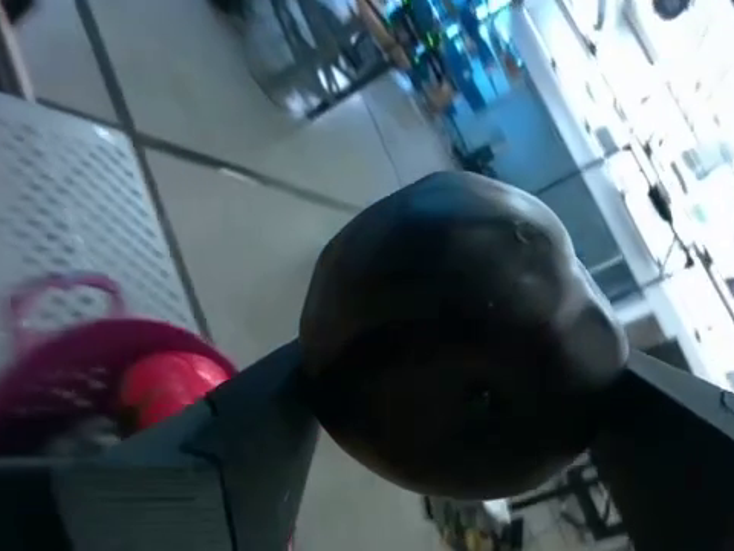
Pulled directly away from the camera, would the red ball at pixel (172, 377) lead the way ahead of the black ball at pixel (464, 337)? yes
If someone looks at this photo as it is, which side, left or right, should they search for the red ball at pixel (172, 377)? left
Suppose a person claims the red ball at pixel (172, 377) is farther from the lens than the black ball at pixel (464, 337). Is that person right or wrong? right
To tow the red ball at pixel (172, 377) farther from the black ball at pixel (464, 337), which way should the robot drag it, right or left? left
